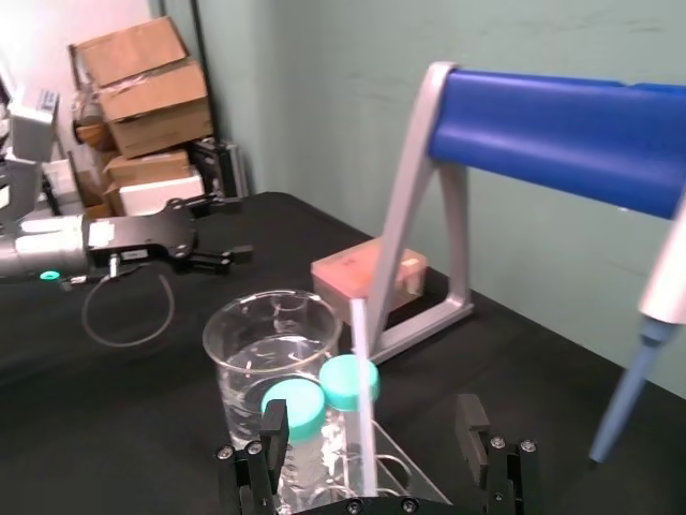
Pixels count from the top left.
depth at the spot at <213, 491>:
31.6 centimetres
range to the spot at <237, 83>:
159.0 centimetres
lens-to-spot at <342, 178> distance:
120.8 centimetres
